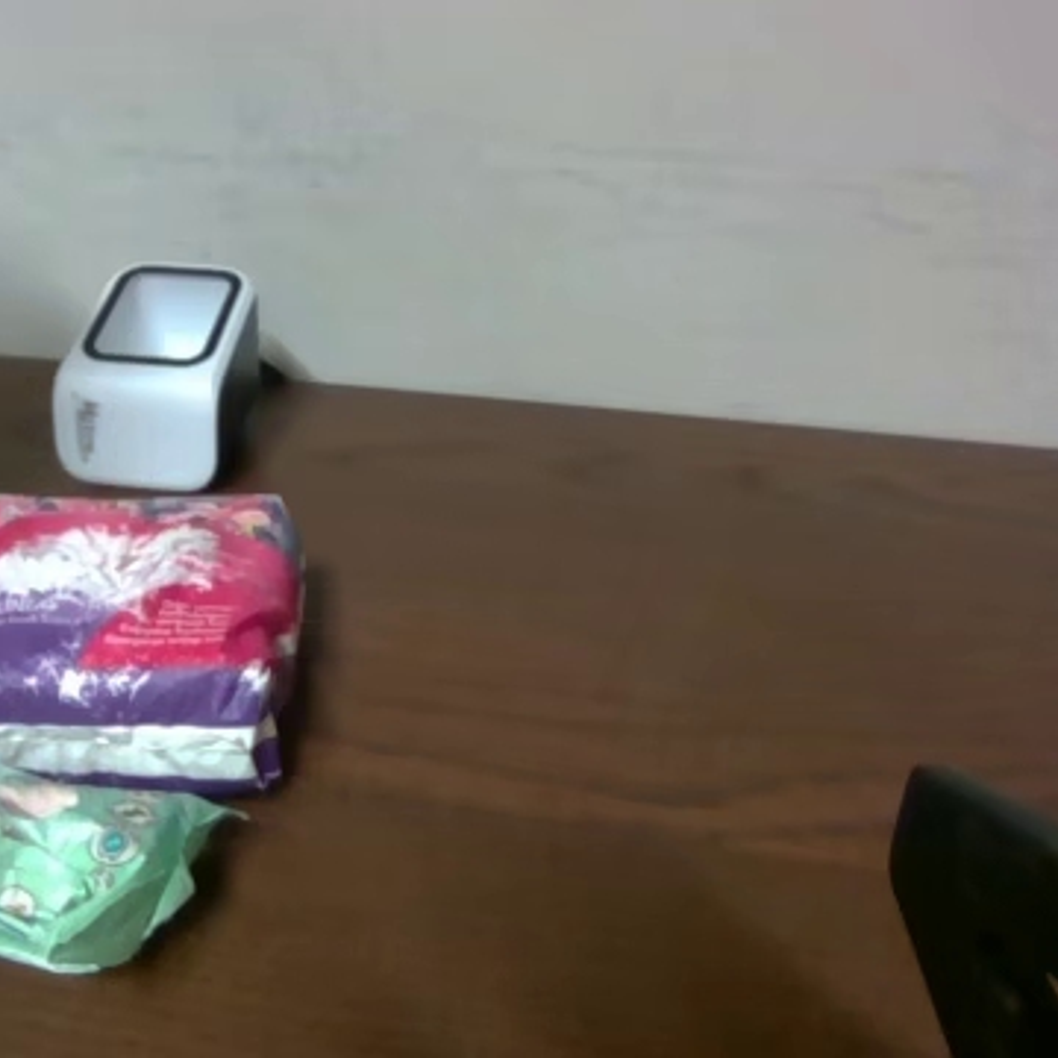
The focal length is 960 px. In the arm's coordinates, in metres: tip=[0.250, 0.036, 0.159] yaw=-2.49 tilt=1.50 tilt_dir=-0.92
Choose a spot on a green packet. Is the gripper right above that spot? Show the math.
Green packet: pixel (63, 856)
Spot straight below the gripper: below the picture
Error right in the picture: about -0.086 m
Error up in the picture: about 0.113 m
Picture right, in the arm's axes = (cos(yaw), sin(yaw)) = (cos(-2.49), sin(-2.49)) = (-0.795, -0.606)
Picture up, in the arm's axes = (-sin(yaw), cos(yaw)) = (0.606, -0.795)
Move = error right * picture right + error up * picture up = -0.086 * (-0.795, -0.606) + 0.113 * (0.606, -0.795) = (0.137, -0.038) m
New position = tip + move = (0.250, 0.036) + (0.137, -0.038) = (0.387, -0.002) m
Length of the move = sqrt(0.137^2 + (-0.038)^2) = 0.142 m
Lined up (within 0.02 m)? 0.142 >= 0.02, so no
